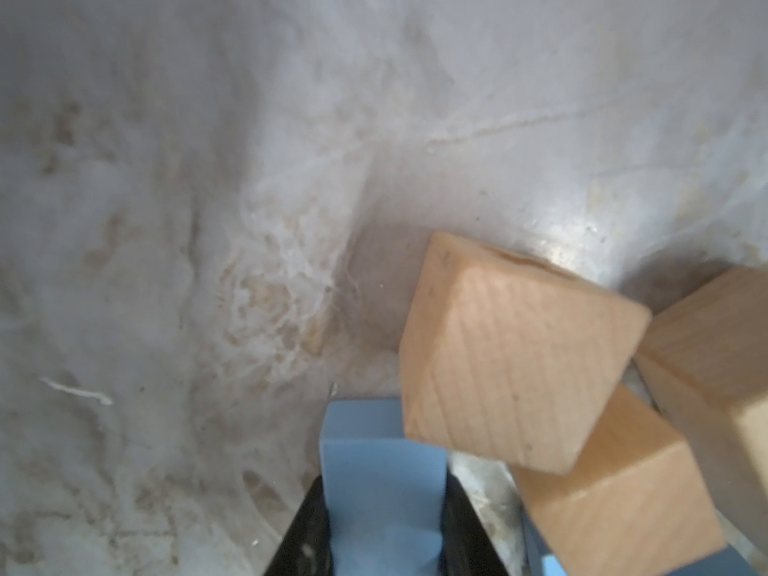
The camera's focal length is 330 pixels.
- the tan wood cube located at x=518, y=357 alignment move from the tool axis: right by 0.019 m and up by 0.059 m
